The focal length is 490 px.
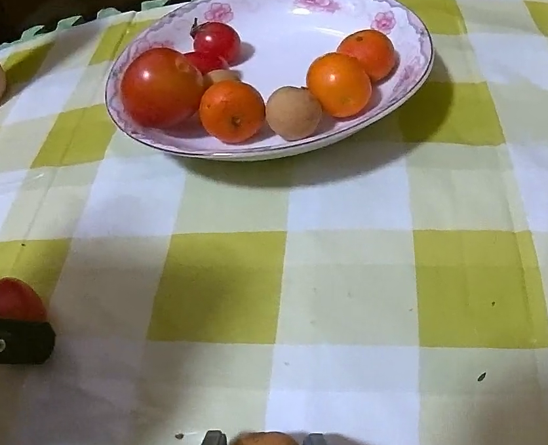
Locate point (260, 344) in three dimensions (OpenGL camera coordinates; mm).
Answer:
(-5, -48, -189)

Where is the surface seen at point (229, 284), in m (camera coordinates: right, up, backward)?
(-0.019, -0.026, -0.209)

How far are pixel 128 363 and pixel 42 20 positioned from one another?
15.57 inches

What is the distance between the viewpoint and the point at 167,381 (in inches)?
7.24

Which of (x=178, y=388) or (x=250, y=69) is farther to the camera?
(x=250, y=69)

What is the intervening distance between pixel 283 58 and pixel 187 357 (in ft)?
0.65

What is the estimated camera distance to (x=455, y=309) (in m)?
0.18

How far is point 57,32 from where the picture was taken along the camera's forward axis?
1.334 feet

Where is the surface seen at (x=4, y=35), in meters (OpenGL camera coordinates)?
(-0.277, 0.216, -0.439)

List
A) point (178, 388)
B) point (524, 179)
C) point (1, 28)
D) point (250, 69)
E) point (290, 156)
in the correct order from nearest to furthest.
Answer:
point (178, 388)
point (524, 179)
point (290, 156)
point (250, 69)
point (1, 28)

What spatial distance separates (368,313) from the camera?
7.48 inches

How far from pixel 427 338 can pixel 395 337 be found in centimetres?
1.3

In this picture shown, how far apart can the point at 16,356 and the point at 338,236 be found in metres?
0.14

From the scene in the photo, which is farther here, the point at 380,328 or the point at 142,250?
the point at 142,250

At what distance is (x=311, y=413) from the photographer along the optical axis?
168 mm

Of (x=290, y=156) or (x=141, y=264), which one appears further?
(x=290, y=156)

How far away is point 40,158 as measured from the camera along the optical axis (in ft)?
0.95

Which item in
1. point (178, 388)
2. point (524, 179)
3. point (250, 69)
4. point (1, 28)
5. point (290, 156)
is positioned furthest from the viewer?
point (1, 28)

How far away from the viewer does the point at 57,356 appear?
0.20 meters

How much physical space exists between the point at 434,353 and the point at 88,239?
0.17 m

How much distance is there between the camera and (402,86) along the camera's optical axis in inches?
9.31

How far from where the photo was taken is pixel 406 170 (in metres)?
0.23

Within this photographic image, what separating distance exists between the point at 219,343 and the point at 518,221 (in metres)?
0.14
